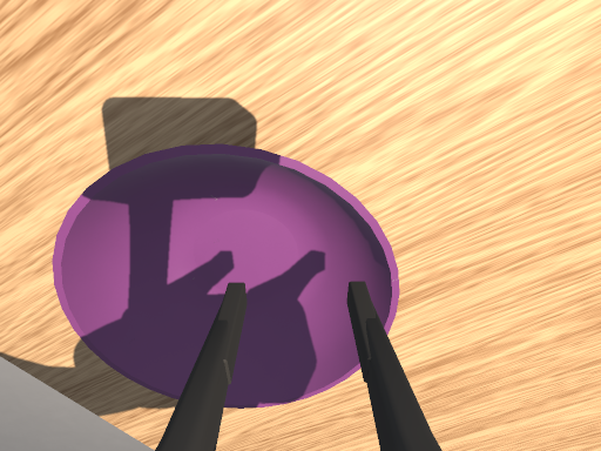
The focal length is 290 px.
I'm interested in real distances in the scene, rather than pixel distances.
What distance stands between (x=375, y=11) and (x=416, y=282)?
13.7cm

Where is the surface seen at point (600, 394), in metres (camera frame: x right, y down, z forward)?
(0.240, 0.135, 0.233)

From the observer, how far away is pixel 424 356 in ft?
0.674

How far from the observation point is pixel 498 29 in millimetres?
115

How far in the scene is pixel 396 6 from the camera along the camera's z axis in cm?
11.0

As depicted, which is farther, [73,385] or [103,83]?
[73,385]

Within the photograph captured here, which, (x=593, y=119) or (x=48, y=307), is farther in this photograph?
(x=48, y=307)

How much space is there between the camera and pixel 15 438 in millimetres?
1345

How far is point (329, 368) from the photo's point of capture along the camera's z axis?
0.491ft

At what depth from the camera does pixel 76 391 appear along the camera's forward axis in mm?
213

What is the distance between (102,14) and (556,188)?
21.6cm

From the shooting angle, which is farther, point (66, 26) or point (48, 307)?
point (48, 307)

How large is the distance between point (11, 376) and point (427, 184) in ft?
5.483

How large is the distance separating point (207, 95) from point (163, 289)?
0.100 m

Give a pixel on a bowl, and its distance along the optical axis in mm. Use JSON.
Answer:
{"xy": [208, 235], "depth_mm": 150}

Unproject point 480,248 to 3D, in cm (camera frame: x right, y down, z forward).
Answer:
(10.1, 1.3, 16.3)

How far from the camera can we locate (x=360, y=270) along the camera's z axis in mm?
137

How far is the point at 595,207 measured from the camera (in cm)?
15.3
